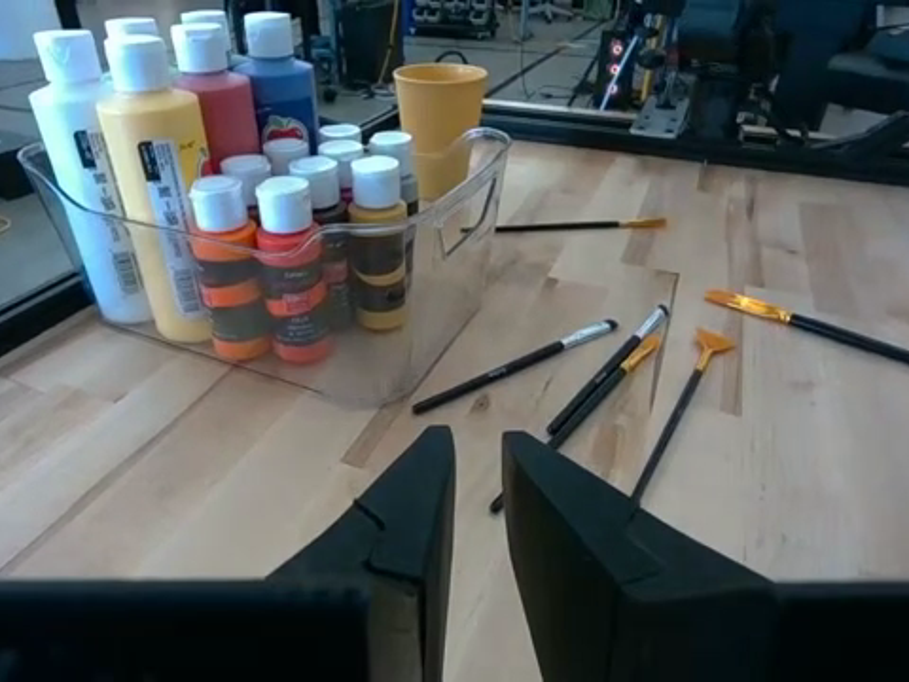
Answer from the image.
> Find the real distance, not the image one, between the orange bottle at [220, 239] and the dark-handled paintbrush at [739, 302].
336 mm
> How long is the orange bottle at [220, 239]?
102 mm
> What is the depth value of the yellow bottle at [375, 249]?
311 mm
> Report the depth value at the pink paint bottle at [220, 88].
337 mm
